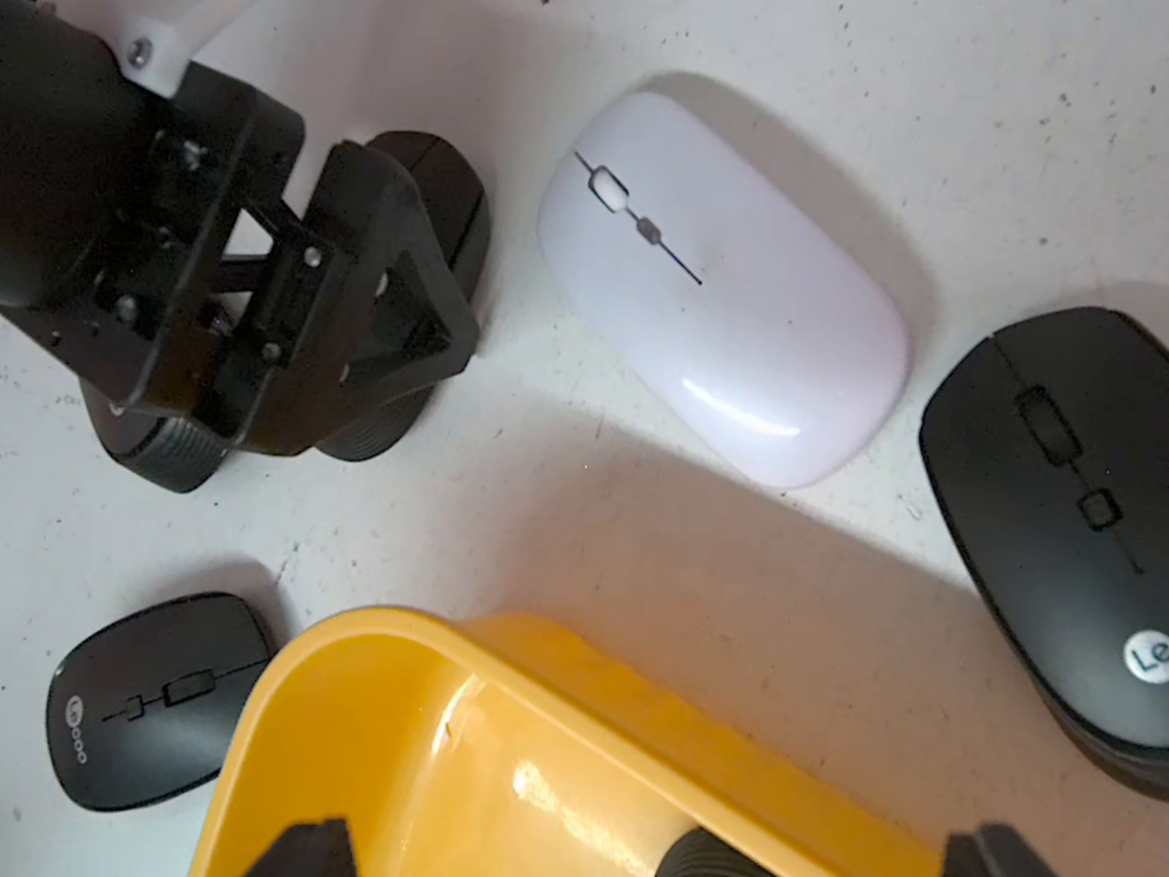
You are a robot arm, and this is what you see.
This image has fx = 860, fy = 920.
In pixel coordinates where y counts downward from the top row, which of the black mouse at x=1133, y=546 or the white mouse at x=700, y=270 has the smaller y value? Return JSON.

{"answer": "the white mouse"}

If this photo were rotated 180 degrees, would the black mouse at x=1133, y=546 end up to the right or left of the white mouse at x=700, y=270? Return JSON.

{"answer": "left"}

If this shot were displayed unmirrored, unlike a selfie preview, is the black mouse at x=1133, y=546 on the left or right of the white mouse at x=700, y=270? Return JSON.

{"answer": "right"}

